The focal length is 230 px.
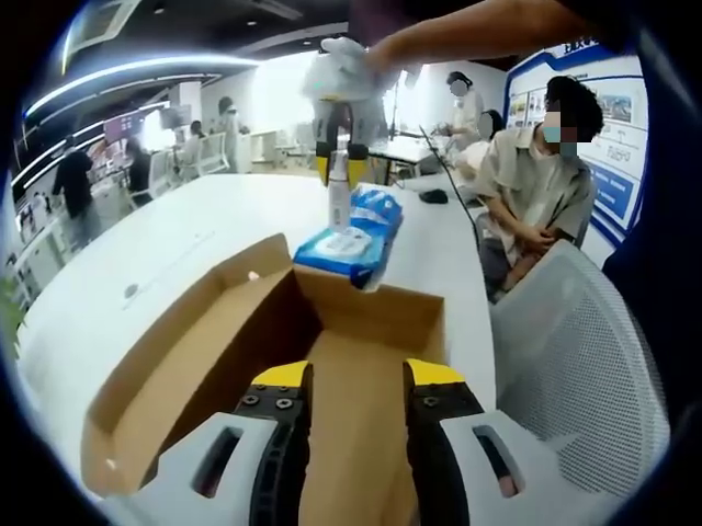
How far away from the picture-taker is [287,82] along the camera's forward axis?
3.53 meters

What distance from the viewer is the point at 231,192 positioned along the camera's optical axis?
69.1 centimetres

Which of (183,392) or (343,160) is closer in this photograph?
(183,392)

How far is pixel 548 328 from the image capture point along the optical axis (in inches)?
7.98

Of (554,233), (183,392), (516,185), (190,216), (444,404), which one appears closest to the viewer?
(444,404)

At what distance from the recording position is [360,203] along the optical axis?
48.7 cm

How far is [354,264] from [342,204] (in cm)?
8.8

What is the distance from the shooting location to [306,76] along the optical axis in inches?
7.33

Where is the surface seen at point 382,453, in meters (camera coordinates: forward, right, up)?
(0.155, 0.020, -0.173)

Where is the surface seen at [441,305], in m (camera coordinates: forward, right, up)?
(0.203, 0.076, -0.041)

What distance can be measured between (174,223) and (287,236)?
1.280 feet

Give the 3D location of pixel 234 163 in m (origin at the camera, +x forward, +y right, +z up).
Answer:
(2.907, -1.895, 1.470)

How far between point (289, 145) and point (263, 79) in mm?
1755

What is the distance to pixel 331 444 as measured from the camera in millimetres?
161

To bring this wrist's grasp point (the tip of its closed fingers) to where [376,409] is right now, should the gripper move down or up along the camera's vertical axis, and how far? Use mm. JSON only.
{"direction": "down", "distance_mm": 95}

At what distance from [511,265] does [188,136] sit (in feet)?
13.53

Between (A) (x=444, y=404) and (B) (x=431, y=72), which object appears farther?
(B) (x=431, y=72)

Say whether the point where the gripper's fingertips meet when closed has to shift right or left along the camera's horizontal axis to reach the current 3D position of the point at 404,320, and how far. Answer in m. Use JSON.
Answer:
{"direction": "right", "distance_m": 0.048}

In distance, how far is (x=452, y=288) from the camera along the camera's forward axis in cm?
35.0

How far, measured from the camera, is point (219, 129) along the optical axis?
249.9 centimetres

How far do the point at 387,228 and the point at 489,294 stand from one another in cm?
57.8

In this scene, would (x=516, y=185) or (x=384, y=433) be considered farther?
(x=516, y=185)

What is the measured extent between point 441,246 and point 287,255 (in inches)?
12.97

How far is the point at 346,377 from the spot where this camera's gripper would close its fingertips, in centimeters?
12.3

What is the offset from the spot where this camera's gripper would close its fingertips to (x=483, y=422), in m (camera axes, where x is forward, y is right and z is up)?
(-0.071, 0.042, -0.001)

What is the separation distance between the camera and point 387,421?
0.599 feet

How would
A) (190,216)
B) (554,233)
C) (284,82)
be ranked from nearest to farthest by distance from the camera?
(190,216)
(554,233)
(284,82)
